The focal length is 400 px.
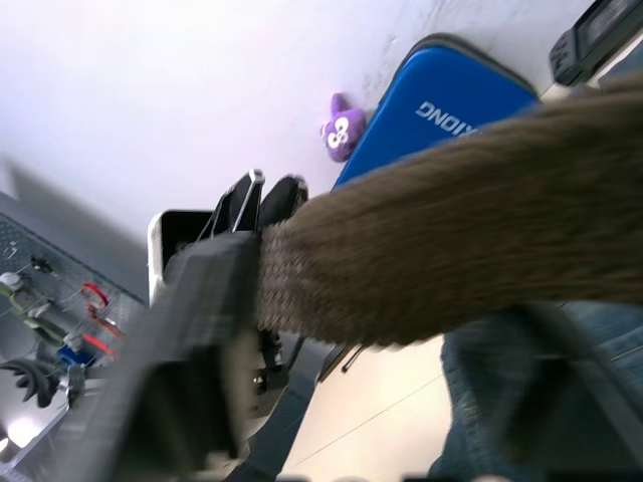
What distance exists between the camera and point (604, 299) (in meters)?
0.063

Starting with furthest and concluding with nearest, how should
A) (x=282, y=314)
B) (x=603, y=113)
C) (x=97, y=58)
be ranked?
(x=97, y=58) → (x=282, y=314) → (x=603, y=113)

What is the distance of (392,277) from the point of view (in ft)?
0.222

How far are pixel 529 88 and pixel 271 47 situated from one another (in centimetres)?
44.6

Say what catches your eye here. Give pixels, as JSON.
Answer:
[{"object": "brown braid", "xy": [453, 242]}]

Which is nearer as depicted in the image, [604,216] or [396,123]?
[604,216]

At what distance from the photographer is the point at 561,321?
0.219 feet

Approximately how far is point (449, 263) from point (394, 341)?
1.9 cm

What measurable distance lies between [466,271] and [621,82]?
0.039 meters

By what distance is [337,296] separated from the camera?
74 mm

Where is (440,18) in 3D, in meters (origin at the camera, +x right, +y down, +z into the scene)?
(0.191, -0.345, 0.611)

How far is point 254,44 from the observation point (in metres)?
0.726

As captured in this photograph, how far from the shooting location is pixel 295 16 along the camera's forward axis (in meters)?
0.677

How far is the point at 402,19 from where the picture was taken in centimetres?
62.9

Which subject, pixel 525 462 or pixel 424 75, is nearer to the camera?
pixel 525 462

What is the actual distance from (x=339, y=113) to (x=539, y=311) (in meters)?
0.695

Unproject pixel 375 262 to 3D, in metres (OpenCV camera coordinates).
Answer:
(0.010, 0.004, 0.068)

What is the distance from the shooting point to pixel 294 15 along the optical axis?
67.6cm
